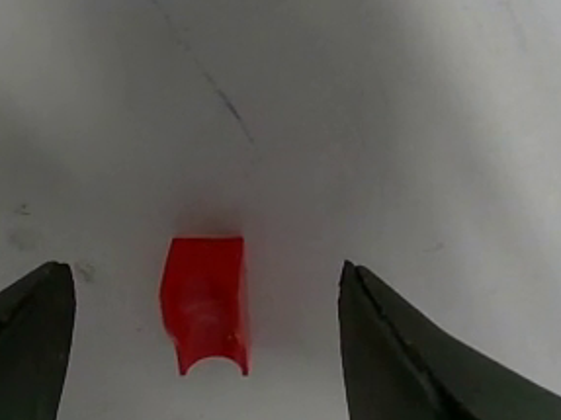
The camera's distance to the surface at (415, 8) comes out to 5.3 inches.
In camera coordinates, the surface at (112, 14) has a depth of 5.4 inches.
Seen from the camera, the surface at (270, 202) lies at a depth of 6.2 inches.
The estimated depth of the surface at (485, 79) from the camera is 5.6 inches.
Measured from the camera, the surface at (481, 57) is 5.5 inches away.
